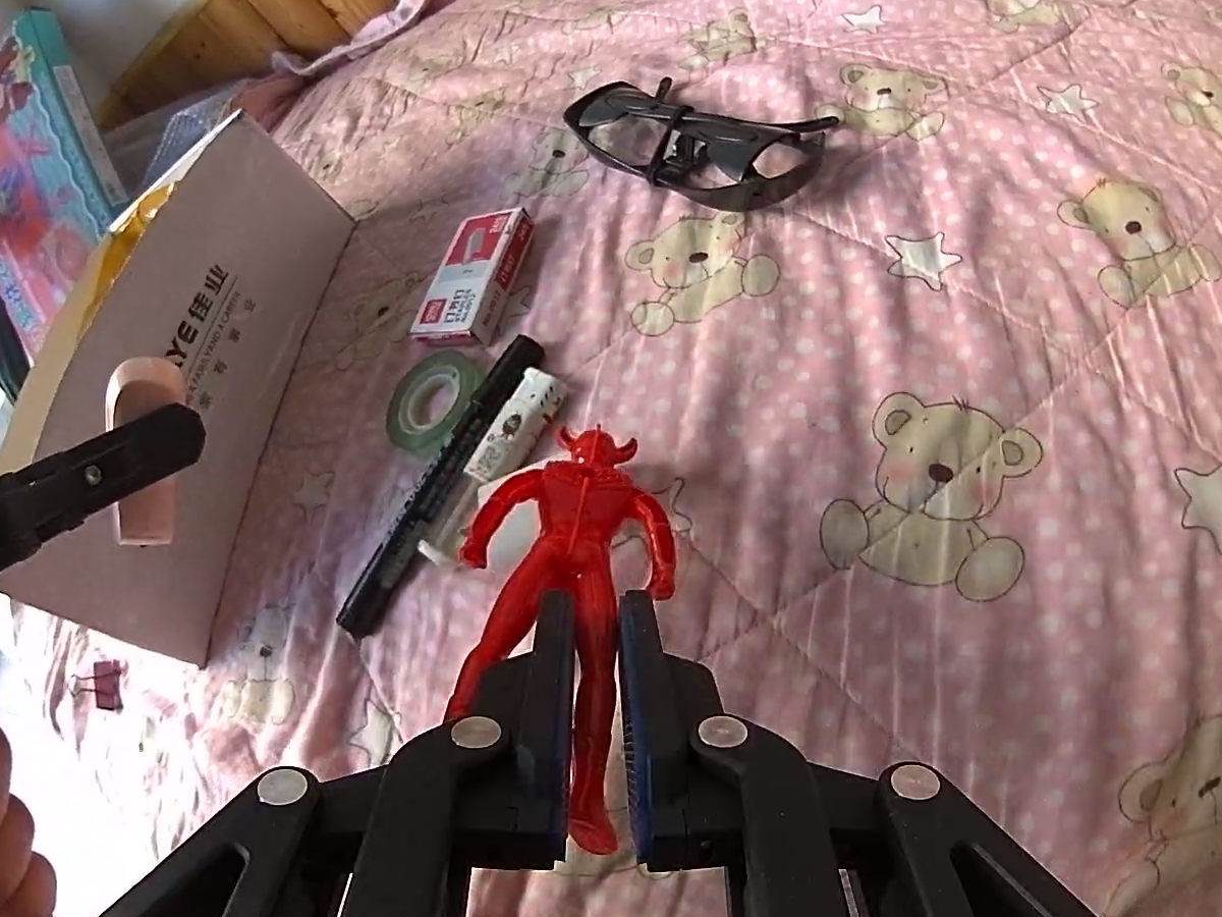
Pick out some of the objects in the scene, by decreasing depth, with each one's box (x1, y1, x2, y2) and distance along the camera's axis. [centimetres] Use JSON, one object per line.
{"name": "red and white box", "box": [409, 208, 535, 345], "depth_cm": 26.7}
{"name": "green tape roll", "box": [386, 352, 484, 460], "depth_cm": 26.6}
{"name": "black safety glasses", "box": [564, 77, 839, 212], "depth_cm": 22.5}
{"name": "black marker pen", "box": [336, 335, 545, 639], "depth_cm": 22.4}

